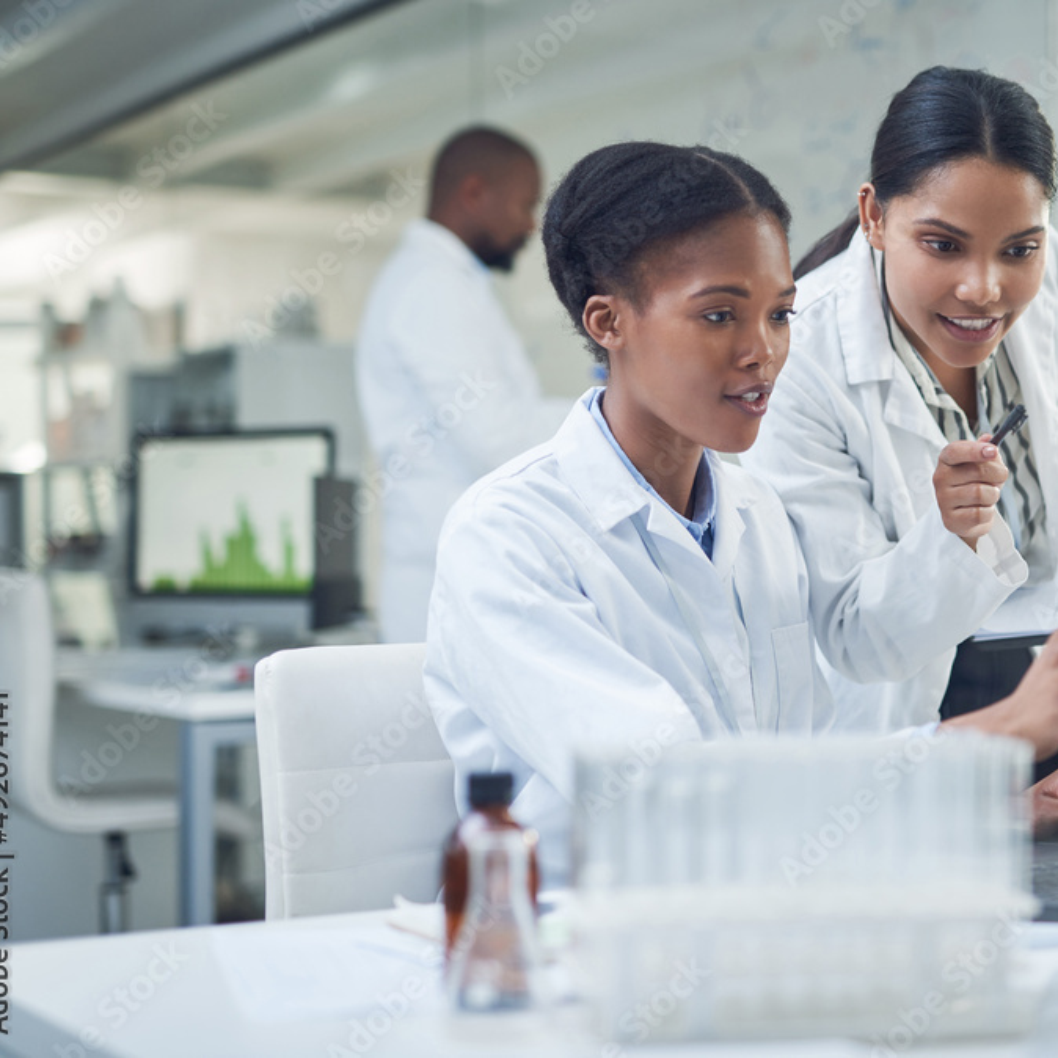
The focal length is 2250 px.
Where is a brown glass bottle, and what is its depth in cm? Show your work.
Position in the image: (459, 857)
Opposite edges: (445, 956), (503, 771)
Span in the image = √((503 - 445)² + (956 - 771)²) = 194 px
Actual span ≈ 12.7 cm
Distance from the camera = focal length · actual span / span in the image = 2250 · 12.7 / 194 = 147.3 cm
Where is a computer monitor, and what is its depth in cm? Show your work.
Position in the image: (226, 514)
Opposite edges: (131, 550), (331, 470)
Span in the image = √((331 - 131)² + (550 - 470)²) = 215 px
Actual span ≈ 40.4 cm
Distance from the camera = focal length · actual span / span in the image = 2250 · 40.4 / 215 = 422.8 cm
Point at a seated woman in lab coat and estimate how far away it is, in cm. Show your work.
Position in the image: (671, 520)
Opposite edges: (570, 175), (740, 733)
Span in the image = √((740 - 570)² + (733 - 175)²) = 583 px
Actual span ≈ 50.1 cm
Distance from the camera = focal length · actual span / span in the image = 2250 · 50.1 / 583 = 193.4 cm
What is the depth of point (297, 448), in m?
4.16
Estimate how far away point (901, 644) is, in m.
2.07
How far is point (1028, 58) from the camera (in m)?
3.42
